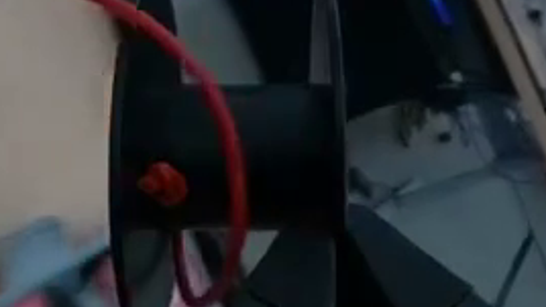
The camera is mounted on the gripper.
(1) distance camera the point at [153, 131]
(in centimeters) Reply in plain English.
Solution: The camera sees the point at [153, 131] at a depth of 11.8 centimeters.
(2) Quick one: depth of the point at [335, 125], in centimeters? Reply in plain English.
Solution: From the viewpoint of this photo, the point at [335, 125] is 11.7 centimeters away.
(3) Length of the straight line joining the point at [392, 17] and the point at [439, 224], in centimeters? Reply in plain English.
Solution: Between the point at [392, 17] and the point at [439, 224], the distance is 147.0 centimeters.
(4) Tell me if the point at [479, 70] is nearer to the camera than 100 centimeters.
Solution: No
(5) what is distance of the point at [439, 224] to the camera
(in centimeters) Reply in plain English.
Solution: From where the picture was taken, the point at [439, 224] is about 319.6 centimeters away.
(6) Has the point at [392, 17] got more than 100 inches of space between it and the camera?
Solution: No
